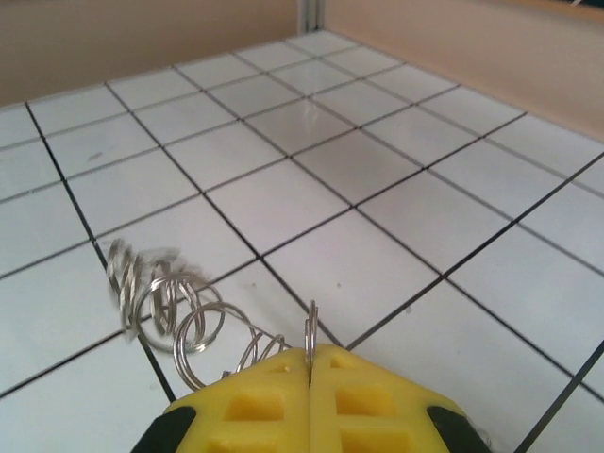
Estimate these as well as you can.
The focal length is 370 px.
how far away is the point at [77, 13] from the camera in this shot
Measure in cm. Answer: Depth: 52.5 cm.
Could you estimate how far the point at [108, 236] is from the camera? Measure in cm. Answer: Roughly 30.9 cm from the viewpoint.
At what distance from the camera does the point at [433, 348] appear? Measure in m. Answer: Around 0.239 m.
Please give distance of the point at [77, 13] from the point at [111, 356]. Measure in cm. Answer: Approximately 52.3 cm.
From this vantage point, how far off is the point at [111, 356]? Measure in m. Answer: Approximately 0.234 m.
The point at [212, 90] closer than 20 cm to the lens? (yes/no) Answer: no
